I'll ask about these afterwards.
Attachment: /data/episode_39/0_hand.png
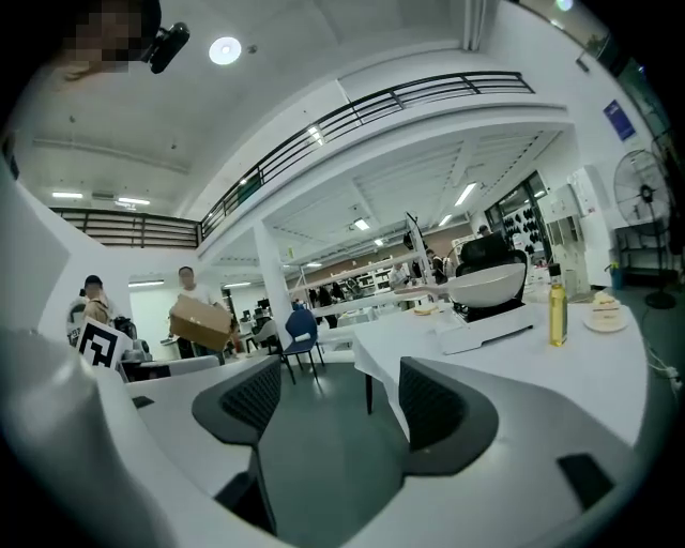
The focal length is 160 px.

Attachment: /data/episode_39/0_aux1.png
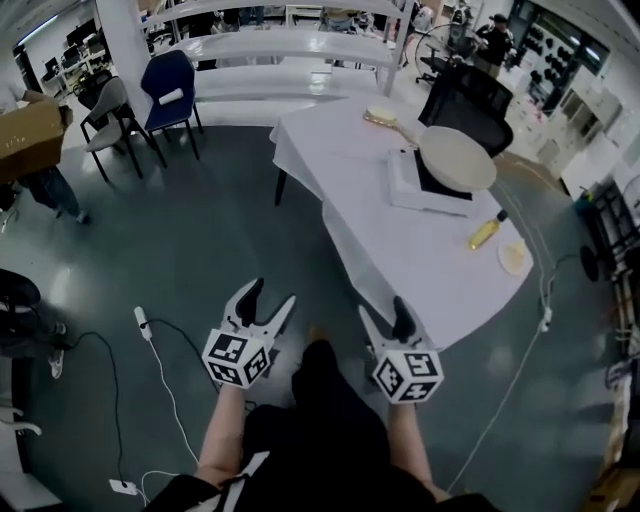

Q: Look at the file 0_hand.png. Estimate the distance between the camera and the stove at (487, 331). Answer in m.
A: 0.39
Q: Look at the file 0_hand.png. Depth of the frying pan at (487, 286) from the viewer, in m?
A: 0.39
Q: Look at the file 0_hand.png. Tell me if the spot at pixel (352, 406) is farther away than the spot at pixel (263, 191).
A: No.
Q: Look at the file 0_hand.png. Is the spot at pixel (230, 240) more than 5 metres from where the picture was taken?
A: No.
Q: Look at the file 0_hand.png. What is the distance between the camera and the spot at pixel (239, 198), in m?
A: 2.97
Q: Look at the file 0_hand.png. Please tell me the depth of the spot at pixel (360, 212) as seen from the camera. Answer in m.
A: 3.85
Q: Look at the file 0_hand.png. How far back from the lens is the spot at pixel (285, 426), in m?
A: 1.12
